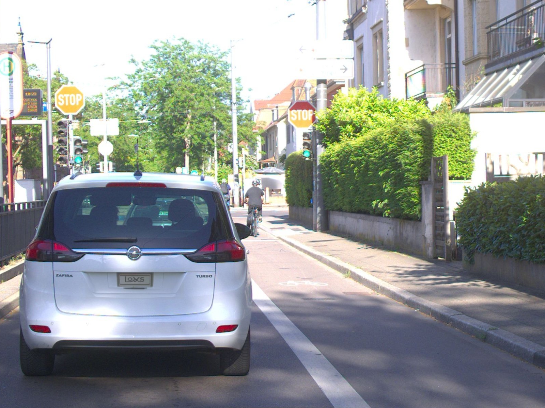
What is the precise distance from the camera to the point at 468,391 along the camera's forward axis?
878 centimetres

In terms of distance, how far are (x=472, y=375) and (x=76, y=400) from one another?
3.27 m

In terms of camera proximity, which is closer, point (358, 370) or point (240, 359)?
point (240, 359)

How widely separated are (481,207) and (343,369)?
8.24 meters

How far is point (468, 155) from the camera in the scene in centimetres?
2112

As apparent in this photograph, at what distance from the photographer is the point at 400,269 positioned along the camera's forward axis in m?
19.6

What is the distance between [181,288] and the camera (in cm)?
846

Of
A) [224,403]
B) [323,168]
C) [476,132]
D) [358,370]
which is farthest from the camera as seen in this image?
[323,168]

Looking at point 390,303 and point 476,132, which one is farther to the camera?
point 476,132

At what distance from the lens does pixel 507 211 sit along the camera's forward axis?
53.2 ft

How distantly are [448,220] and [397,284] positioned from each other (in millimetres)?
3793

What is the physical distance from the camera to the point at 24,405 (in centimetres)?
803

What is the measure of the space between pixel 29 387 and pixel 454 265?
38.0 feet

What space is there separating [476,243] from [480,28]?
19.6 meters

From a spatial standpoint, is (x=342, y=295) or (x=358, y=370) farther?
(x=342, y=295)

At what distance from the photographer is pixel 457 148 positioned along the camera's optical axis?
21.2m

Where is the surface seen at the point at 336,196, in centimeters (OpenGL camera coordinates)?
(187, 22, -3437)

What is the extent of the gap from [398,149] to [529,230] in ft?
29.2

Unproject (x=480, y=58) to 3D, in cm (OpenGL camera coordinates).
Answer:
(646, 447, -3617)

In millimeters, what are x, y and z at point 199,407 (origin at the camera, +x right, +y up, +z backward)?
(-504, -1388, -8004)

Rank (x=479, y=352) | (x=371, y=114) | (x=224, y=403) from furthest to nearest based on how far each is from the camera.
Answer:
(x=371, y=114)
(x=479, y=352)
(x=224, y=403)

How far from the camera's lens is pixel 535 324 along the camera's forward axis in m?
12.0

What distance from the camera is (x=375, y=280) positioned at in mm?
18725
